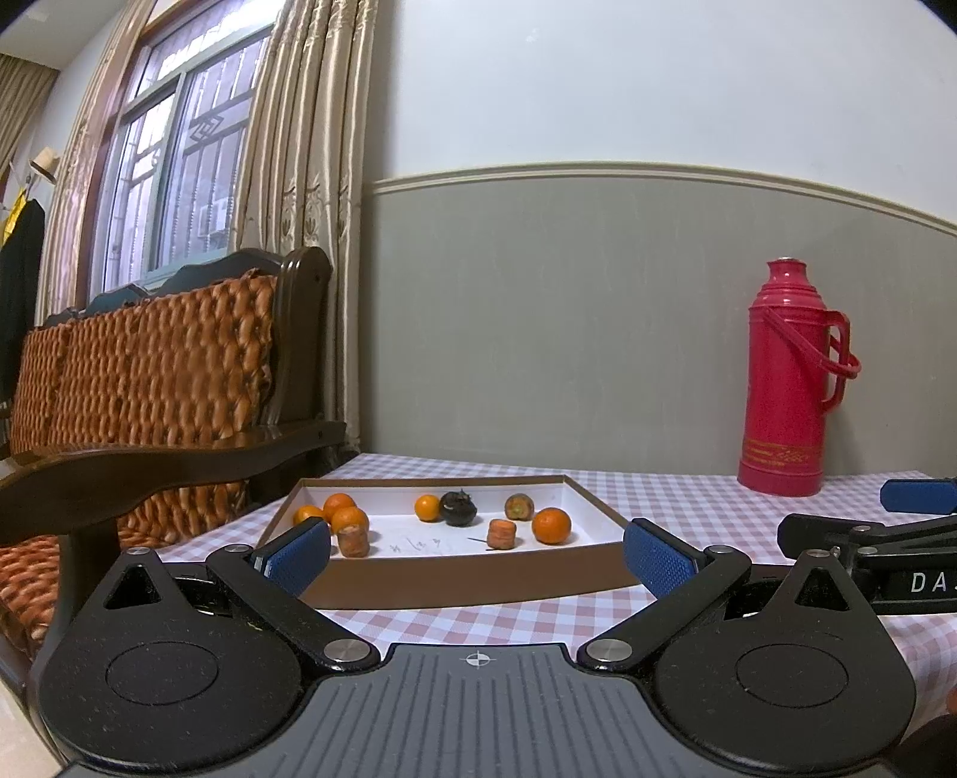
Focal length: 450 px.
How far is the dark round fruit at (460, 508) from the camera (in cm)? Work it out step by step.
Real size ~ 4.1 cm
Endpoints: (439, 508), (476, 508)
Size in the image = 476 - 439 = 37 px
Depth = focal length * real size / size in the image = 450 * 4.1 / 37 = 49.9 cm
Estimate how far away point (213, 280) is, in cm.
79.3
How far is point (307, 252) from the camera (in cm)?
72.1
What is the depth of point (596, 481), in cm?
67.1
